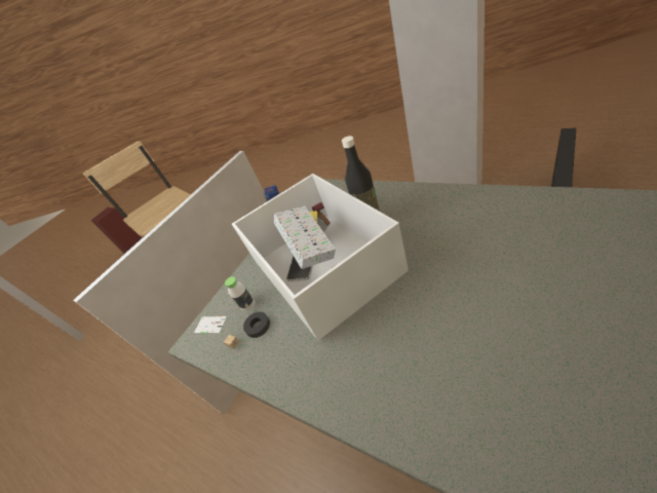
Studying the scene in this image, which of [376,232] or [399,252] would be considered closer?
[399,252]

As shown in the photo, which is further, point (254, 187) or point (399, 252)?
point (254, 187)

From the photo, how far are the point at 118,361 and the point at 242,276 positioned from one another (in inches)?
61.31

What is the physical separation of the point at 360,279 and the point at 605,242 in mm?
574

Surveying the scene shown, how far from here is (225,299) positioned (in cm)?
101.6

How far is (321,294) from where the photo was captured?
29.28 inches

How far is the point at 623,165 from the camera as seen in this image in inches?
78.61

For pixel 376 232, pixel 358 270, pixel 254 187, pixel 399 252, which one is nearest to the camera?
pixel 358 270

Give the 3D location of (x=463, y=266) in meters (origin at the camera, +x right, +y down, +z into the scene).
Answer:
(0.343, 0.051, 0.844)

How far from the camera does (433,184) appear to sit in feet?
3.678

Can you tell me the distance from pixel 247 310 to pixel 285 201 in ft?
1.155

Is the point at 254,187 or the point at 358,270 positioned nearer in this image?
the point at 358,270

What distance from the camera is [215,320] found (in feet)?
3.156

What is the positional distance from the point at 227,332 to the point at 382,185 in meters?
0.719

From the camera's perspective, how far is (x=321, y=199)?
1120 millimetres

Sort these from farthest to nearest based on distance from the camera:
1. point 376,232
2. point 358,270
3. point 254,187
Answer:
point 254,187 > point 376,232 > point 358,270

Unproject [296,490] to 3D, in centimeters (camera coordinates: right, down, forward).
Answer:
(-12.5, 94.4, 128.8)

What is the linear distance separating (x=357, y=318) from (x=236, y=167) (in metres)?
0.955

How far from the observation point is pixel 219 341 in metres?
0.903

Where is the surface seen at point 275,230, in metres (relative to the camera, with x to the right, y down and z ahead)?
(-0.171, -0.052, 1.077)

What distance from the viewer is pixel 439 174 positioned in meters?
2.192

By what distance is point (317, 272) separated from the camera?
97.7 cm

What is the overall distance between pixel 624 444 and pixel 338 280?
1.796ft
